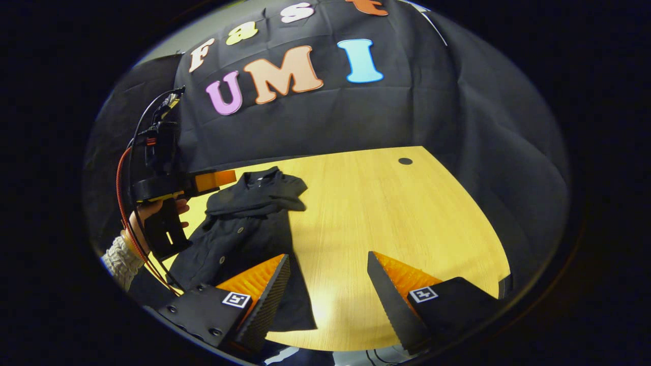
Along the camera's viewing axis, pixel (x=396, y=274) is 0.10 m out.
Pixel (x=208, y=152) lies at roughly 0.91 m from the camera.
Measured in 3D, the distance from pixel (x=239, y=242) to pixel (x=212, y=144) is 0.90 m.
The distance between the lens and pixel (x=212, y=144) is 0.87 m.
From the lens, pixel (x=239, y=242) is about 0.36 m away.
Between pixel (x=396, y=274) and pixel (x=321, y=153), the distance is 0.82 m.
